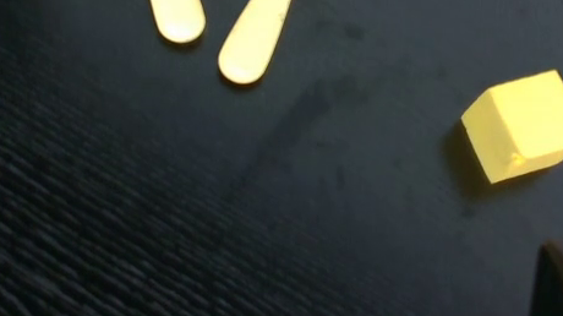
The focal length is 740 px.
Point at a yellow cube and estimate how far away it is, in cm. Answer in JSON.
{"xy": [526, 125], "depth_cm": 32.4}
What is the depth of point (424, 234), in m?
0.333
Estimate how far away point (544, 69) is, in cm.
38.0
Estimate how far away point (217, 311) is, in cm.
30.5
